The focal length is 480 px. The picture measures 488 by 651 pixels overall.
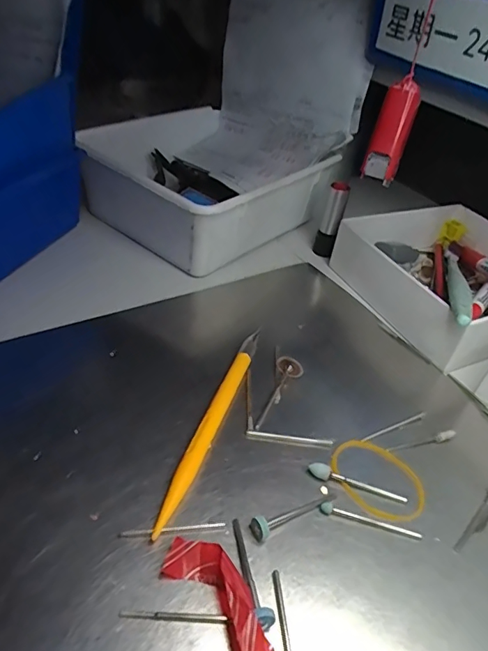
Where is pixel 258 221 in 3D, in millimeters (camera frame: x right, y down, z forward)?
(11, -79, 360)

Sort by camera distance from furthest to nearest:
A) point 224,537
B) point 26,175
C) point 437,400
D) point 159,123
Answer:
point 159,123 > point 437,400 > point 26,175 > point 224,537

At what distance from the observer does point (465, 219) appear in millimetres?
417

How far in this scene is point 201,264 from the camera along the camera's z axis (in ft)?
1.135

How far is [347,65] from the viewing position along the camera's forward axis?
1.228 ft

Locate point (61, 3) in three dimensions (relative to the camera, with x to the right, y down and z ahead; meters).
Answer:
(-0.116, -0.205, 0.304)

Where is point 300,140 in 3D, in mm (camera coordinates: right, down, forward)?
(50, -164, 422)

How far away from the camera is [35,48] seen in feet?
1.057

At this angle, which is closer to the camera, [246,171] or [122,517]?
[122,517]

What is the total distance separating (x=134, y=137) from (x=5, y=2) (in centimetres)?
13.9

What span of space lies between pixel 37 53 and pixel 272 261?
0.742 feet

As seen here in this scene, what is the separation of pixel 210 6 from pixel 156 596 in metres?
0.695

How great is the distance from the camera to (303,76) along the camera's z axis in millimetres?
399

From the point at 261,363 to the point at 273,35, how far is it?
0.976 ft

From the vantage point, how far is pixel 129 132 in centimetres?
40.0

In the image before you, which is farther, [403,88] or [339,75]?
[339,75]

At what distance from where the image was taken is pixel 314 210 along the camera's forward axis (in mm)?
433

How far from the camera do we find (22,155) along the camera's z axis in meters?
0.273

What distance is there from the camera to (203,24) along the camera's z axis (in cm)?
65.6

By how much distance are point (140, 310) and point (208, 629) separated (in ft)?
0.646

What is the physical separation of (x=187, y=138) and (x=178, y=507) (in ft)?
1.174

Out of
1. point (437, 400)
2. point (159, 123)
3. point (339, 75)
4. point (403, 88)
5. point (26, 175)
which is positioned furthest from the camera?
point (159, 123)

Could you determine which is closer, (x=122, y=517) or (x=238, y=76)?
(x=122, y=517)
